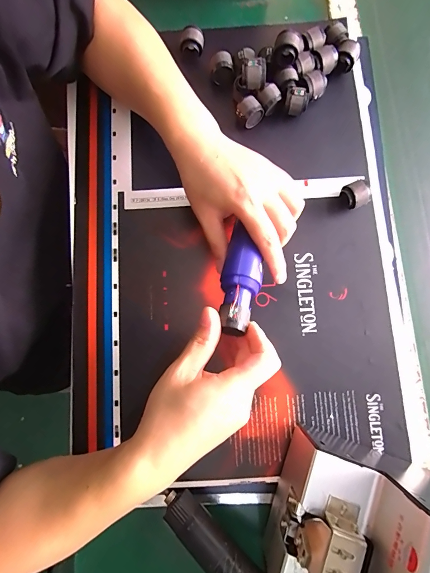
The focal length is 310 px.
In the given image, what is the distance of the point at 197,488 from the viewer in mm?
325

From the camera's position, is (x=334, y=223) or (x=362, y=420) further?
(x=334, y=223)

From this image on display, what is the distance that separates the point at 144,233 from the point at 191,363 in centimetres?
18.3

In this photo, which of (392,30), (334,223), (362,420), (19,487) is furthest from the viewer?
(392,30)

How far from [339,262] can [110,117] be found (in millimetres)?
334

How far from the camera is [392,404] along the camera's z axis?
335 mm

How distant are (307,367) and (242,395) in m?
0.13

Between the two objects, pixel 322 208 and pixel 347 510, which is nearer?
pixel 347 510

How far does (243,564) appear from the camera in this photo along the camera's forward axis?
288 millimetres

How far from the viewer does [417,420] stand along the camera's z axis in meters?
0.34

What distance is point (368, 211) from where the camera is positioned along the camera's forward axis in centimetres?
36.9

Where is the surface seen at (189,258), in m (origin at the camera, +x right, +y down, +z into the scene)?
(-0.030, -0.032, 0.366)

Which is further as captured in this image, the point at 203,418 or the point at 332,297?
the point at 332,297

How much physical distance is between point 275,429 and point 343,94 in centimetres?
41.5

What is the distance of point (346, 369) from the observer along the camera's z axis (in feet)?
1.13

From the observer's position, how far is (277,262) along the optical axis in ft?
0.98

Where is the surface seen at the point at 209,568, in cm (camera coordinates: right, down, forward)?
(-0.5, 25.6, 28.3)

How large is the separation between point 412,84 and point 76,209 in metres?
0.46

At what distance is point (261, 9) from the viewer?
0.42 metres

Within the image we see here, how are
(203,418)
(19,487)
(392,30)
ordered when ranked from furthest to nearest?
(392,30) → (19,487) → (203,418)

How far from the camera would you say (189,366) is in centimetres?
26.2

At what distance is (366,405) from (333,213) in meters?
0.22

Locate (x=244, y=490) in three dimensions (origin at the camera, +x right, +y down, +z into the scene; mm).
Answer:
(31, 215, 330)
